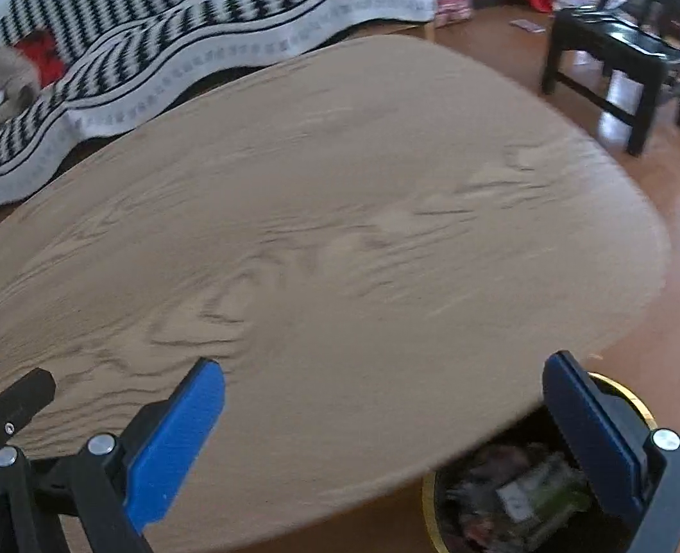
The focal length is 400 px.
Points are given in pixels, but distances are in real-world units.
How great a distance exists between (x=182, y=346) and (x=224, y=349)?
0.117 feet

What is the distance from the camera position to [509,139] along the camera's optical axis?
0.982 ft

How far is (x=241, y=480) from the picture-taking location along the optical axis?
19.3cm

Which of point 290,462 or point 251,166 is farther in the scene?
point 251,166

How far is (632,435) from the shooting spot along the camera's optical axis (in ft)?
0.203

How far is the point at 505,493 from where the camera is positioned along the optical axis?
475mm

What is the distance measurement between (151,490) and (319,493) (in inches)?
5.26

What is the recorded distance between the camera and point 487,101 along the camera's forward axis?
1.112ft

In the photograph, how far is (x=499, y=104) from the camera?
333 mm

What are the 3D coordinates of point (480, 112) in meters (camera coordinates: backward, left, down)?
(-0.330, -0.130, -0.154)

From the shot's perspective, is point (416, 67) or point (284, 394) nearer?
point (284, 394)

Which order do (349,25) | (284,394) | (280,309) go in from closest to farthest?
(284,394) < (280,309) < (349,25)

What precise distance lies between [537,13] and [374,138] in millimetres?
1966

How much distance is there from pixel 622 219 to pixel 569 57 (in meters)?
1.483

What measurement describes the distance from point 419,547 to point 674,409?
0.501 meters

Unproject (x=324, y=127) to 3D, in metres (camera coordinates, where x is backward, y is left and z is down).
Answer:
(-0.368, 0.018, -0.146)

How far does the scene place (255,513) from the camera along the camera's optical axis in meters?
0.180

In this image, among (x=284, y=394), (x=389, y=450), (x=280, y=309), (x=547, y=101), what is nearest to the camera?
(x=389, y=450)

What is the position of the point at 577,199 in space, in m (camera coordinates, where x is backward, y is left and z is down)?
(-0.245, -0.172, -0.055)

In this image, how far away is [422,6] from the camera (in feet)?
2.898

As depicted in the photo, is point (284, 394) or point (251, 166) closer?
point (284, 394)

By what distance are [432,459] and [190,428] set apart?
132 mm

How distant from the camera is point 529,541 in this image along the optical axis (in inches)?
16.42
